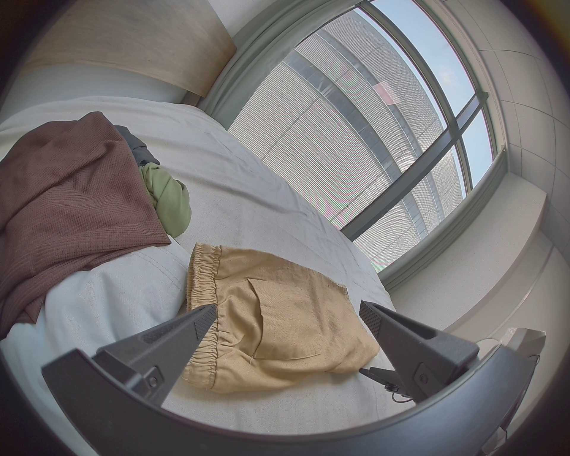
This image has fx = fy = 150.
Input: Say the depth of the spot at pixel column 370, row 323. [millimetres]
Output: 78
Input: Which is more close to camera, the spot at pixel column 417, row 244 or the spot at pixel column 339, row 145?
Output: spot at pixel column 339, row 145
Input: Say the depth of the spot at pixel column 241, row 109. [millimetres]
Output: 840
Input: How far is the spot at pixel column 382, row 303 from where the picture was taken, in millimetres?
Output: 751
